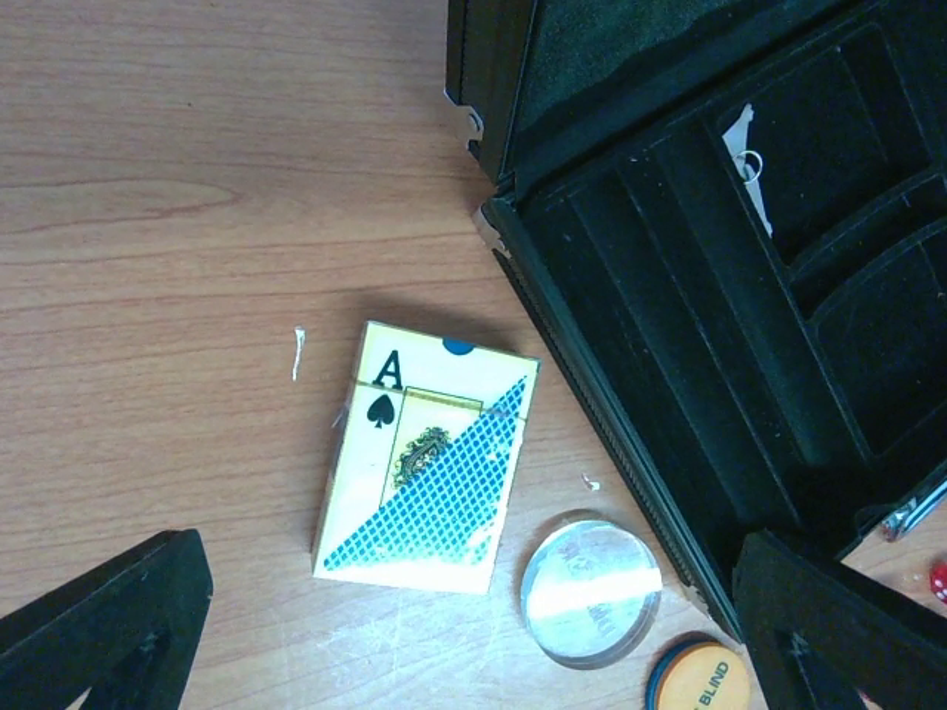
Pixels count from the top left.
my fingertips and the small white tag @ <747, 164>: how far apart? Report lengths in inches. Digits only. 9.1
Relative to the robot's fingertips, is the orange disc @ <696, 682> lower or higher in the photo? lower
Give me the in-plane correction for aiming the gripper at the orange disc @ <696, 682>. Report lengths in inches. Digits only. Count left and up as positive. [-4.0, -6.6]
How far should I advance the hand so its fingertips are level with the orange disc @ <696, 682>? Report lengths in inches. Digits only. 3.9
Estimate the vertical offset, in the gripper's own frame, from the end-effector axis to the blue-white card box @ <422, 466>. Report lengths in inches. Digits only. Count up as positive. -1.9
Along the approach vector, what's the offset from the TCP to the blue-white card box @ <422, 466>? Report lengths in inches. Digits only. 3.8
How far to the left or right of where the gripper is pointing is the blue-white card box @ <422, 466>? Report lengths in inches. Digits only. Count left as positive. 0.7
